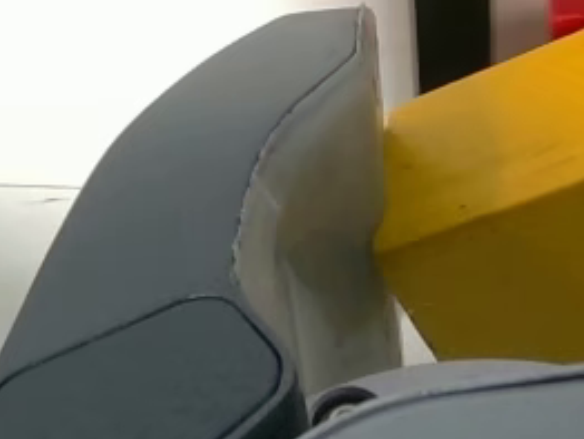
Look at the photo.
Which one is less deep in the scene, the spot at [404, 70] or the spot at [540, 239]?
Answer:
The spot at [540, 239].
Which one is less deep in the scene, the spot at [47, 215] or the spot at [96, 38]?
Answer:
The spot at [96, 38].
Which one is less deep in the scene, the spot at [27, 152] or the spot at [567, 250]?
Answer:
The spot at [567, 250].
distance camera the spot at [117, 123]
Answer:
Roughly 9.0 inches.
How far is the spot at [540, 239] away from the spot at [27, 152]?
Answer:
Roughly 6.5 inches.
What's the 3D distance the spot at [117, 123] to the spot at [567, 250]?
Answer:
Roughly 5.6 inches.
